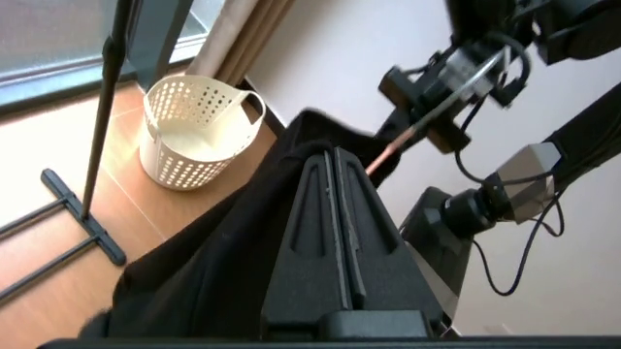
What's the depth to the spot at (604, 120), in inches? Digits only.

17.0

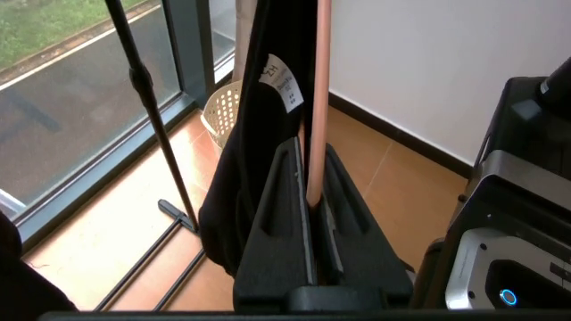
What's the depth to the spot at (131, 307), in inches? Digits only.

39.6

